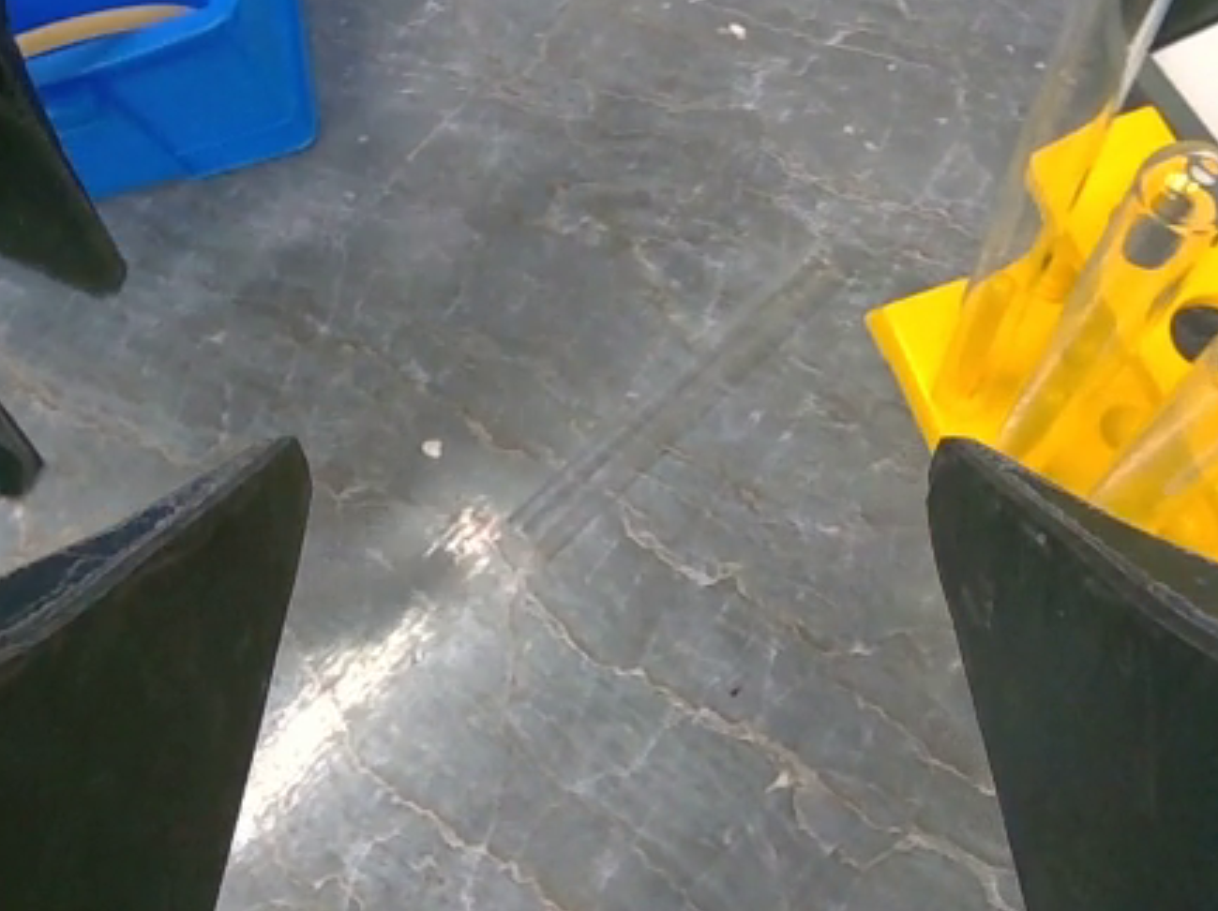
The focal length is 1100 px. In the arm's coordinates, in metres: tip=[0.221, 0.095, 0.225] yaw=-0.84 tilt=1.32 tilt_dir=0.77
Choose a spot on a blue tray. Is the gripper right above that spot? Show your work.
Blue tray: pixel (195, 97)
Spot straight below the gripper: (707, 684)
Gap right in the image ≈ -0.177 m
Gap up in the image ≈ 0.201 m
Image right, in the arm's axes = (cos(yaw), sin(yaw)) = (cos(-0.84), sin(-0.84)) = (0.667, -0.745)
Image up, in the arm's axes = (-sin(yaw), cos(yaw)) = (0.745, 0.667)
Move = gap right × image right + gap up × image up = -0.177 × (0.667, -0.745) + 0.201 × (0.745, 0.667) = (0.032, 0.266) m
Target = tip + move = (0.221, 0.095) + (0.032, 0.266) = (0.253, 0.361) m
Length of the move = √(0.032² + 0.266²) = 0.268 m
Lined up (within 0.02 m)? 0.268 ≥ 0.02, so no
